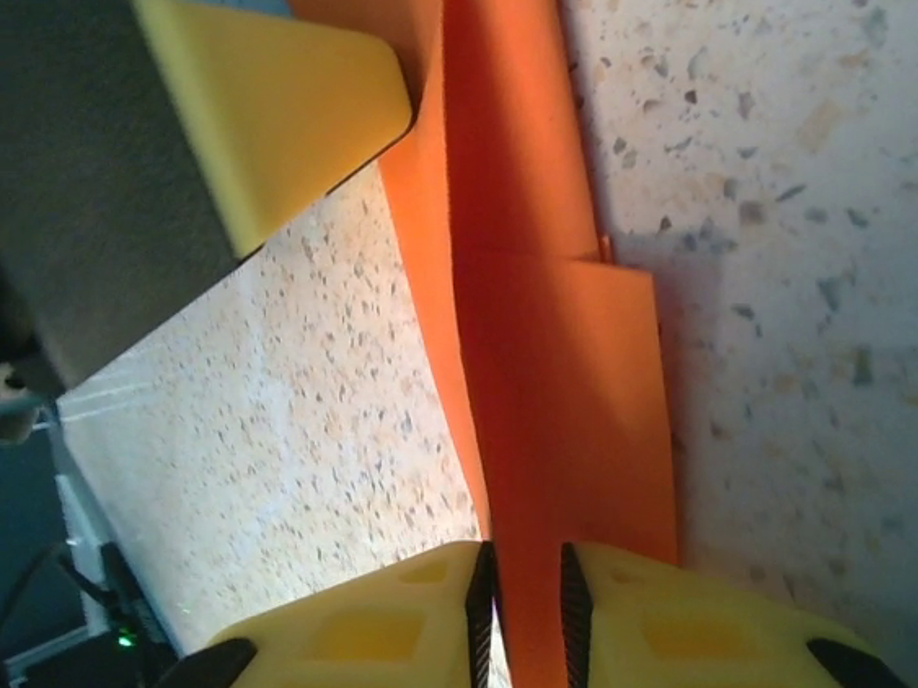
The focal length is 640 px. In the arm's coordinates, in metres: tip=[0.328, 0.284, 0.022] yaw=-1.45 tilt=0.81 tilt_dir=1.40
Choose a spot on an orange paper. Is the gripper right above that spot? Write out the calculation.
Orange paper: at (538, 333)
Where the gripper would land: (578, 541)
Gap right in the picture ≈ -0.008 m
Gap up in the picture ≈ 0.032 m
Picture right, in the arm's axes = (cos(yaw), sin(yaw)) = (cos(-1.45), sin(-1.45)) = (0.121, -0.993)
Picture up, in the arm's axes = (-sin(yaw), cos(yaw)) = (0.993, 0.121)
Move = gap right × picture right + gap up × picture up = -0.008 × (0.121, -0.993) + 0.032 × (0.993, 0.121) = (0.031, 0.012) m
Target = tip + move = (0.328, 0.284) + (0.031, 0.012) = (0.359, 0.296) m
Length of the move = √(0.031² + 0.012²) = 0.033 m
Lined up (within 0.02 m)? 0.033 ≥ 0.02, so no
